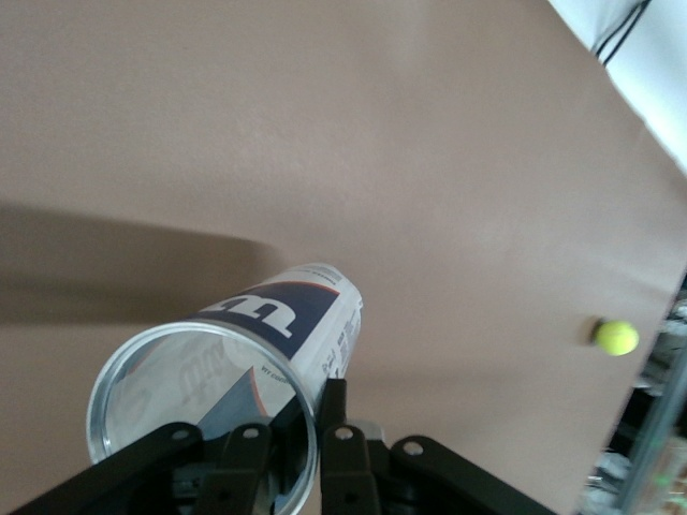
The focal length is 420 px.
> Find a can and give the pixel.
(291,323)
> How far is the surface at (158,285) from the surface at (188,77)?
15 centimetres
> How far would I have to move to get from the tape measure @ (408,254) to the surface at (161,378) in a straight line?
not in the image
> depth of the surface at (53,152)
25 centimetres
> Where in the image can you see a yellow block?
not in the image
